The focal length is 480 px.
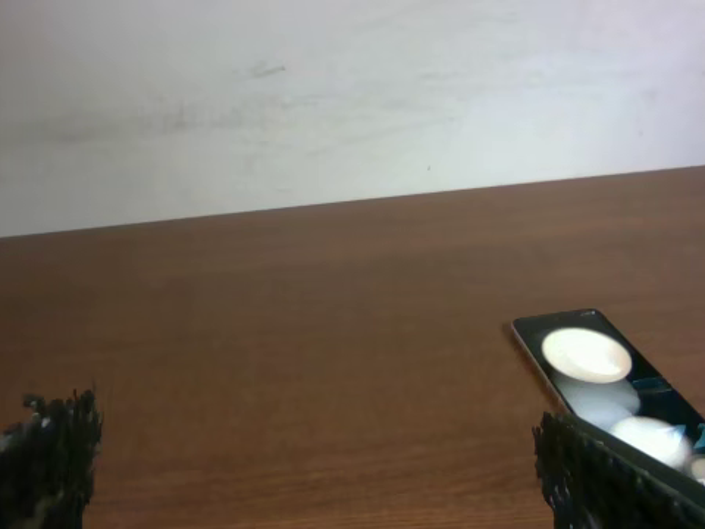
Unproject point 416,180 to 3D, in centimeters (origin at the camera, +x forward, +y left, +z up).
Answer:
(62.4, -8.2, 10.9)

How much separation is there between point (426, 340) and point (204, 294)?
0.22 meters

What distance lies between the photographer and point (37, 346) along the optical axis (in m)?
0.41

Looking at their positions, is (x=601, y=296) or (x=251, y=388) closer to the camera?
(x=251, y=388)

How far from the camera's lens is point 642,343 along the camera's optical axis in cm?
35.8

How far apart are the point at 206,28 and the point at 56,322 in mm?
348

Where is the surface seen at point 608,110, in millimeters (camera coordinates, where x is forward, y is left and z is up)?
(598, -313, 188)

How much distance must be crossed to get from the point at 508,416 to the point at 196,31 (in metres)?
0.49

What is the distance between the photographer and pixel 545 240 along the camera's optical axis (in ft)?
1.65

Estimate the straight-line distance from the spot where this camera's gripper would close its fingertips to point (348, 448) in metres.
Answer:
0.21

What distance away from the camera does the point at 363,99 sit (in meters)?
0.57

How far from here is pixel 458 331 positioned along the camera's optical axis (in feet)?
1.26

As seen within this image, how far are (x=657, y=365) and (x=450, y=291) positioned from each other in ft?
0.53

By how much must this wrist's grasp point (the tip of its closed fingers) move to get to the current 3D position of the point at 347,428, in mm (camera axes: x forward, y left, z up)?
(213, -2, -72)

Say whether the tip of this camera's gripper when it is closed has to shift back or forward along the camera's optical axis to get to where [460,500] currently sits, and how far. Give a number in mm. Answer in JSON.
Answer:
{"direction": "forward", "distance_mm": 166}

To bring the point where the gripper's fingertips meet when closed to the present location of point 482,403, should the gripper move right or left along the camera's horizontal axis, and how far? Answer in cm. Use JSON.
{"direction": "right", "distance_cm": 9.1}

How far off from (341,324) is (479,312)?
0.380 feet

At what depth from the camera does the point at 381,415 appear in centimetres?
31.6

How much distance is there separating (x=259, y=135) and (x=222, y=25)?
126 mm

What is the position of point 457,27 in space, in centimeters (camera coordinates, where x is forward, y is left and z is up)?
(53.9, -11.7, 26.6)

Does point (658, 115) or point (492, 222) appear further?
point (658, 115)

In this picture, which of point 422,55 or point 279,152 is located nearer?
point 422,55

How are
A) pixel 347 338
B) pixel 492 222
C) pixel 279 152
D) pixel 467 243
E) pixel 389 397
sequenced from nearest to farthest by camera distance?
pixel 389 397
pixel 347 338
pixel 467 243
pixel 492 222
pixel 279 152

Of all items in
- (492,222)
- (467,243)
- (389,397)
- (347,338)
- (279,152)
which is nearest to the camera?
(389,397)

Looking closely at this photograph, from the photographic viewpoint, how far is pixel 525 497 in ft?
0.85

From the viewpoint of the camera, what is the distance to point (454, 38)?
0.54 metres

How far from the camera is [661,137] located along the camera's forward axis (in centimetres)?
61.9
